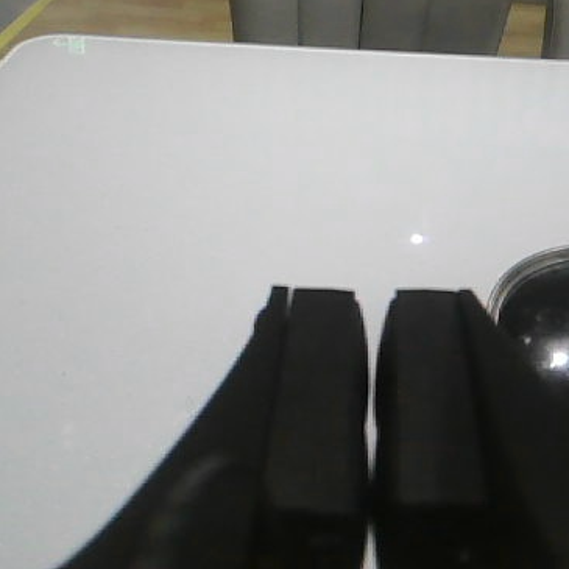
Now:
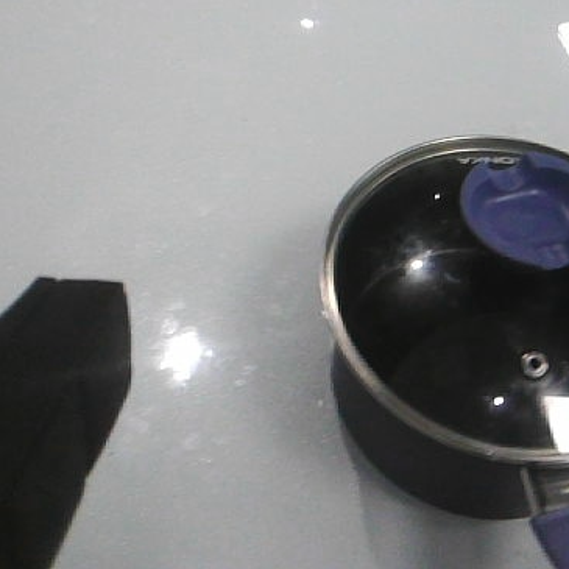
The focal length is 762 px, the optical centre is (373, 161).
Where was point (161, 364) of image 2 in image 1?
hidden
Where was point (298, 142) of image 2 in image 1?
[449, 261]
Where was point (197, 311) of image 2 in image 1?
hidden
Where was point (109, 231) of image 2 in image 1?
hidden
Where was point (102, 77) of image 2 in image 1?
[284, 191]
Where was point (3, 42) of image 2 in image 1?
[209, 157]
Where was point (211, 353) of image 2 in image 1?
hidden
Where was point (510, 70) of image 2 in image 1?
out of view
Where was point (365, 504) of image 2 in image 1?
out of view
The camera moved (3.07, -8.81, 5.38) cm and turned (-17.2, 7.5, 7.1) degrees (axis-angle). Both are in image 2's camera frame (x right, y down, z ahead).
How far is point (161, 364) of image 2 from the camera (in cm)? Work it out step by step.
Same point in image 1: hidden, so can't triangulate
Estimated depth ≈ 40.6 cm
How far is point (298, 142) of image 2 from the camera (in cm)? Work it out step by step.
Same point in image 1: (449, 261)
Lens distortion: small
Without the rotation = (449, 261) rotated by (17.2, -7.5, -7.1) degrees = (346, 27)
Disparity in y = 27 − 142 = -115 px
Pixels from centre = 27 − 161 = -134 px
Depth = (focal length × move down − pixels from centre × move ahead) / disparity = (762 × (-8.81) − (-134) × 5.38) / (-115) = (-6713.22 − (-720.92)) / (-115) = -5992.3 / (-115) = 52.1 cm
